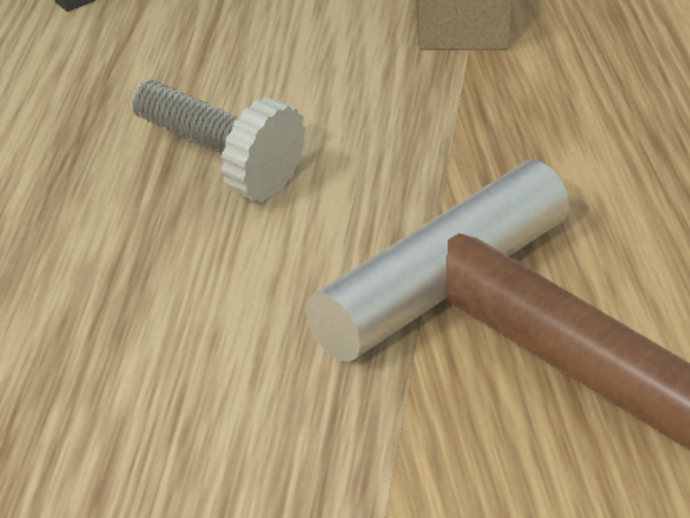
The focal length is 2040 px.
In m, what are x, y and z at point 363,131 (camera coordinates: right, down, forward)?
(0.007, -0.051, 0.814)

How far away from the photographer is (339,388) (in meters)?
0.69

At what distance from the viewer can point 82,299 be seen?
2.400 feet

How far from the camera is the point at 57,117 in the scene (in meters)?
0.82

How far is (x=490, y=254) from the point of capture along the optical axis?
2.332 feet

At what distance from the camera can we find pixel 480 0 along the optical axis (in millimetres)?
844

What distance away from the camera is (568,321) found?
685mm

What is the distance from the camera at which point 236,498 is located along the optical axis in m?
0.65

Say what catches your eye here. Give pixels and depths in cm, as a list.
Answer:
- bolt (243,141): 75.3 cm

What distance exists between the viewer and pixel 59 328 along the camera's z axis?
0.72m

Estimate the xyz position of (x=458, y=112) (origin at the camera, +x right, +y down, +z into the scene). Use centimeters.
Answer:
(4.6, -5.9, 82.5)
